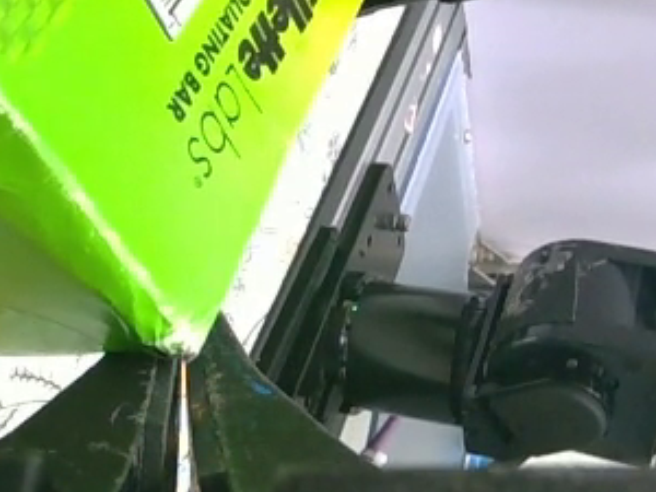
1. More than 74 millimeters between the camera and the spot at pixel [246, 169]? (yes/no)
yes
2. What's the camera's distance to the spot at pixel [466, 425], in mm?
384 millimeters
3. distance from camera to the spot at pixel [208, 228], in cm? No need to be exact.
11 centimeters
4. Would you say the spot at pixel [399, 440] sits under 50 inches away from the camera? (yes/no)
yes
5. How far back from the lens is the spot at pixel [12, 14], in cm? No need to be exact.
9 centimeters
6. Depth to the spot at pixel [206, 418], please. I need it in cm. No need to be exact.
9 centimeters
